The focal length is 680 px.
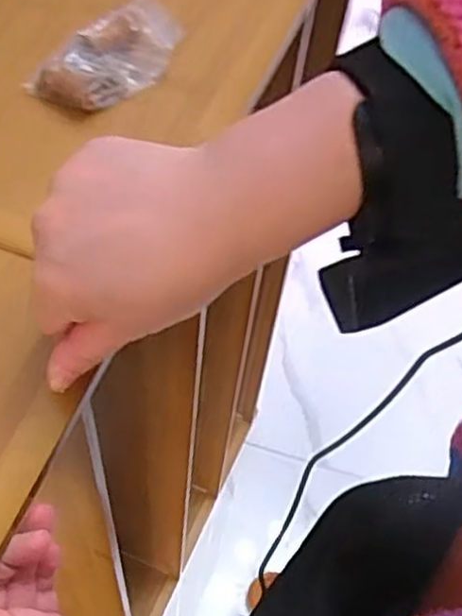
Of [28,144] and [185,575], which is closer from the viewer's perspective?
[28,144]

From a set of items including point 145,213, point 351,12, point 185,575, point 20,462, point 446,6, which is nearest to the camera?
point 446,6

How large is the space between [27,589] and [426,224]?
232 millimetres

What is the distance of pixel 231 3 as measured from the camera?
53.4 cm

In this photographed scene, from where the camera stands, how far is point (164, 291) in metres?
0.275

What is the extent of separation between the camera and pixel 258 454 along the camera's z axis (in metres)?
1.401

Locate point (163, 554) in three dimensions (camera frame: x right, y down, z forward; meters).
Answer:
(-0.121, 0.451, 1.189)

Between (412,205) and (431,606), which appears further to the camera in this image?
(431,606)

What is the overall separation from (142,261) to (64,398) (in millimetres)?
96

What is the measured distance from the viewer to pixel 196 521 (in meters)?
1.238

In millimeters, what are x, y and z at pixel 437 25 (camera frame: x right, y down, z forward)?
(61, -82, 242)

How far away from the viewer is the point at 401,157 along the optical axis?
267 mm

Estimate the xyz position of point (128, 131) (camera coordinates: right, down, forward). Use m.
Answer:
(-0.066, -0.105, 0.453)

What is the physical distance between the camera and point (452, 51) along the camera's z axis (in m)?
0.238

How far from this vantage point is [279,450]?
1.408m

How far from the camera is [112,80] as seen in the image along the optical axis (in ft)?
1.495

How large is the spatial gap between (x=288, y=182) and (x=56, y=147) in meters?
0.219

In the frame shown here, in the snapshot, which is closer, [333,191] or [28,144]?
[333,191]

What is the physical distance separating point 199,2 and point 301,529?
1004 millimetres

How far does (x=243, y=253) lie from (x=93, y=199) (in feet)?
0.203

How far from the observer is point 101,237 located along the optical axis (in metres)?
0.269

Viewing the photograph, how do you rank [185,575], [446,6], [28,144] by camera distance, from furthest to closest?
[185,575] → [28,144] → [446,6]
